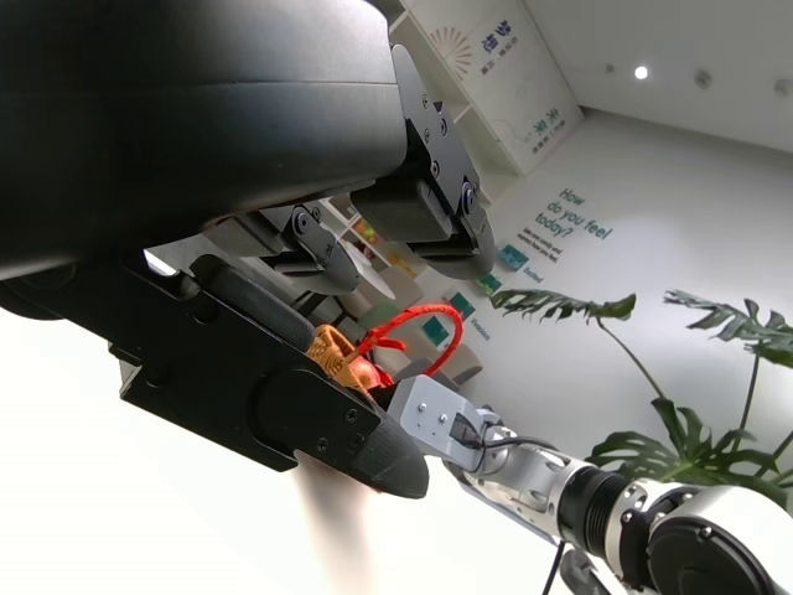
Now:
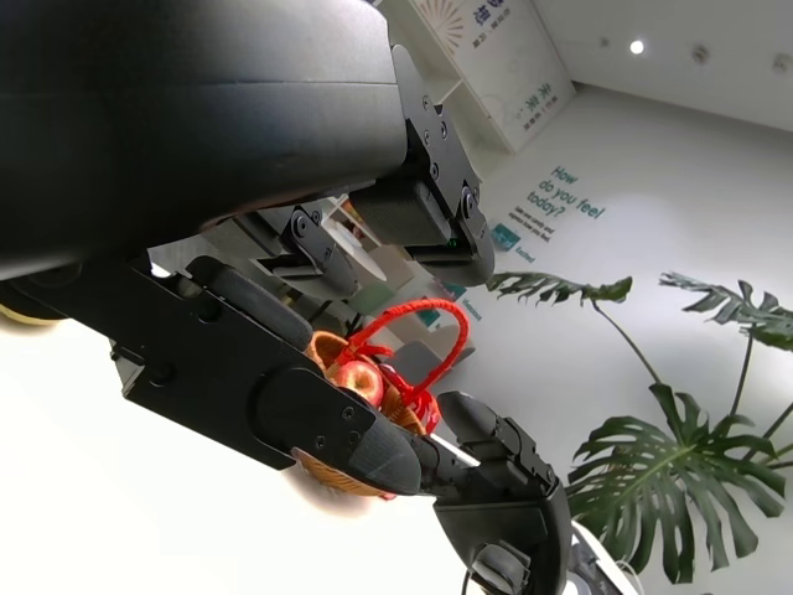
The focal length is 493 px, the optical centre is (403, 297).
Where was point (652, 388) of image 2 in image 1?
[654, 403]
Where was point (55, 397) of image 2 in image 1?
[70, 367]
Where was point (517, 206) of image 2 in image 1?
[525, 227]
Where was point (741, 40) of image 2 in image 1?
[742, 65]
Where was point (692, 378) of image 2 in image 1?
[697, 394]
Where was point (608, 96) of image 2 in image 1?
[615, 120]
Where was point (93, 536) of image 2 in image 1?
[98, 481]
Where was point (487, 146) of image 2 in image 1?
[496, 169]
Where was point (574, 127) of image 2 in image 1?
[581, 150]
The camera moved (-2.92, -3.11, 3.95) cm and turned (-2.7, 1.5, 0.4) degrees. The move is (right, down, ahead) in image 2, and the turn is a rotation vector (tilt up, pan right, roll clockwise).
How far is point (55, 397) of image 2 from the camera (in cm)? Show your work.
Same point in image 1: (70, 367)
Lens distortion: small
With the camera's turn undone = (70, 367) rotated by (2.7, -1.5, -0.4) degrees = (53, 347)
Parallax in y = 347 − 397 = -50 px
Pixels from centre = 347 − 297 = 50 px
Depth = (focal length × move down − pixels from centre × move ahead) ÷ parallax = (493 × (-3.11) − 50 × 3.95) ÷ (-50) = (-1533.23 − 197.5) ÷ (-50) = -1730.73 ÷ (-50) = 34.6 cm
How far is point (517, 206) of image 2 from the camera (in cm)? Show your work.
Same point in image 1: (525, 227)
Lens distortion: small
With the camera's turn undone = (525, 227) rotated by (2.7, -1.5, -0.4) degrees = (512, 203)
Parallax in x = 512 − 517 = -5 px, too small to triangulate
Estimated depth ≈ 379.5 cm
